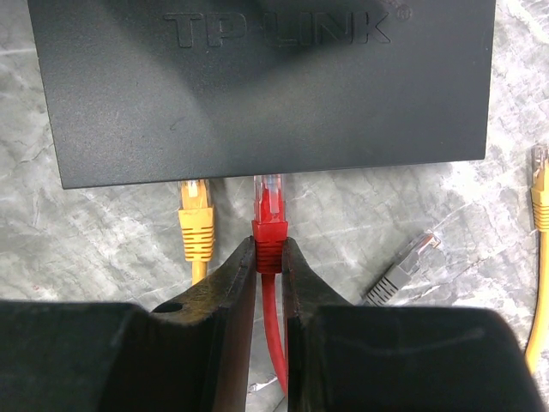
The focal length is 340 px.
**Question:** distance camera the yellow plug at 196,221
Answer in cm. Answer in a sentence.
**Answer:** The yellow plug at 196,221 is at a depth of 13.0 cm.

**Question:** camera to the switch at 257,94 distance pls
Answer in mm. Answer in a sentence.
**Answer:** The switch at 257,94 appears at a camera distance of 117 mm.

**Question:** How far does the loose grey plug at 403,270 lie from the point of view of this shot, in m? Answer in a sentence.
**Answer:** The distance between the lens and the loose grey plug at 403,270 is 0.153 m.

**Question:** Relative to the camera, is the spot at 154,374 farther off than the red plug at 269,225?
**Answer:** nope

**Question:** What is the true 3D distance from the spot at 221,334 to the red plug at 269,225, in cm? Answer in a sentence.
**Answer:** Measured in 3D, the distance from the spot at 221,334 to the red plug at 269,225 is 7.4 cm.

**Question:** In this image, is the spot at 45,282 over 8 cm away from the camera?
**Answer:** yep

